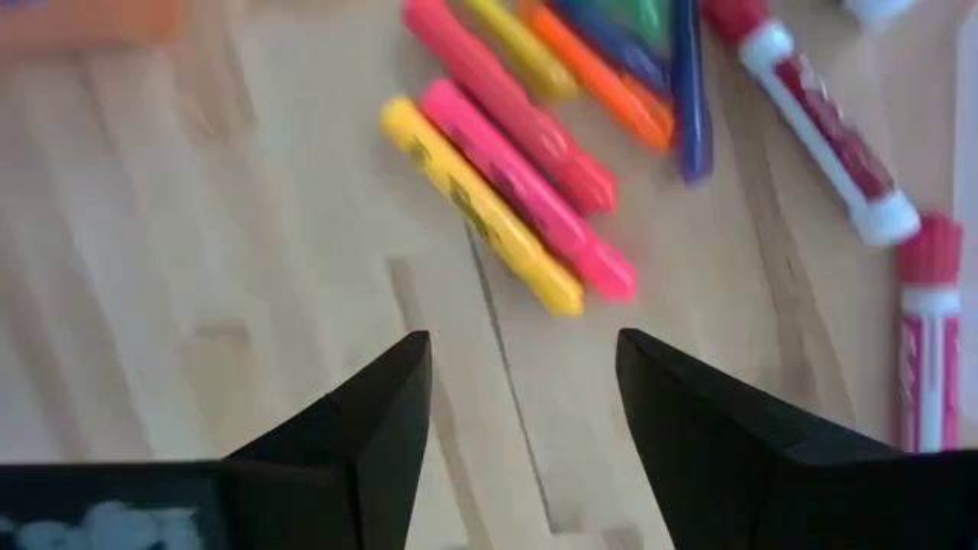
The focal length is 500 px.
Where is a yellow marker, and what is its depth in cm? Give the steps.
Pixel: (408, 129)
Edges: (387, 104), (579, 313)
Span in the image = √((579 − 387)² + (313 − 104)²) = 284 px
Actual span ≈ 12.3 cm
Depth = focal length × actual span ÷ span in the image = 500 × 12.3 ÷ 284 = 21.7 cm
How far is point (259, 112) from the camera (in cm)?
24.5
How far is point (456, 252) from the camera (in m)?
0.235
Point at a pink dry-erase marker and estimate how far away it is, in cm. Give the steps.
Pixel: (602, 266)
Edges: (427, 91), (632, 298)
Span in the image = √((632 − 427)² + (298 − 91)²) = 291 px
Actual span ≈ 12.5 cm
Depth = focal length × actual span ÷ span in the image = 500 × 12.5 ÷ 291 = 21.5 cm
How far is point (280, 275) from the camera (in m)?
0.255
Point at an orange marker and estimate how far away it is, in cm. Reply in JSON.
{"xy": [639, 109], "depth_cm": 20.1}
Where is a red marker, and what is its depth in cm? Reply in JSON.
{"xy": [884, 216], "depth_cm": 18.4}
